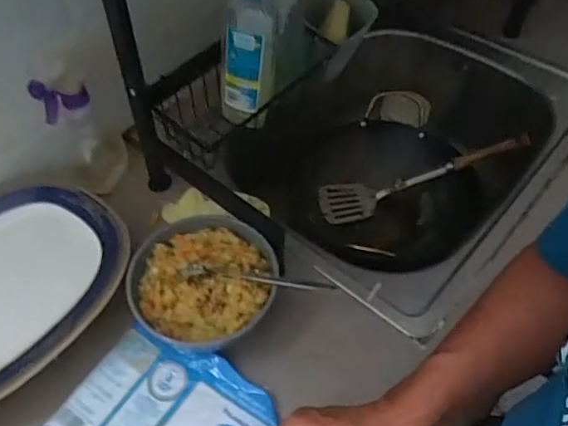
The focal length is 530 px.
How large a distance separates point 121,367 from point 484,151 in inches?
25.96

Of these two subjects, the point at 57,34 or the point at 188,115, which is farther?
the point at 188,115

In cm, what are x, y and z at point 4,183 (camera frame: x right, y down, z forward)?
(-33.1, -3.4, 61.6)

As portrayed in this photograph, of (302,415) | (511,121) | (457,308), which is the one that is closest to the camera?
(302,415)

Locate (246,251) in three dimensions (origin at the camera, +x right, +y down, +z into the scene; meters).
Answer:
(-0.043, 0.043, 0.592)

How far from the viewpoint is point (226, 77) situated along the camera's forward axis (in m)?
0.64

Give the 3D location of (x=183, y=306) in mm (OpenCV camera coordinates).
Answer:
(-106, 99, 552)

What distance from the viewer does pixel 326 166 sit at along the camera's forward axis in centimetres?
95.5

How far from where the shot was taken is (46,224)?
2.033ft

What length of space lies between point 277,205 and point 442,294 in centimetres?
33.5

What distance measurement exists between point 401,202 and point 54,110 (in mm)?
581

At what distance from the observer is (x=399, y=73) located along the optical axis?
965mm

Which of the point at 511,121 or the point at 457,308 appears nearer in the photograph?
the point at 457,308

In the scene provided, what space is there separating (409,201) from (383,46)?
0.928 feet

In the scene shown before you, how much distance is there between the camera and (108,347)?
0.58 m

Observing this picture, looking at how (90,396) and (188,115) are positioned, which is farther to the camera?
(188,115)

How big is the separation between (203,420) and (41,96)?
0.39 meters

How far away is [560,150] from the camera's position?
78.8 cm

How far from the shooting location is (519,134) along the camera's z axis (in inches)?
35.06

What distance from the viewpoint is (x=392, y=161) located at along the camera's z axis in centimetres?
98.4

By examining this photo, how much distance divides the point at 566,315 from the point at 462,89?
589 millimetres

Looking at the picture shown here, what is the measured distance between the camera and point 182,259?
1.874 ft

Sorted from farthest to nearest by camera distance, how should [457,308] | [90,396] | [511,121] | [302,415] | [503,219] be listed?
[511,121], [503,219], [457,308], [90,396], [302,415]
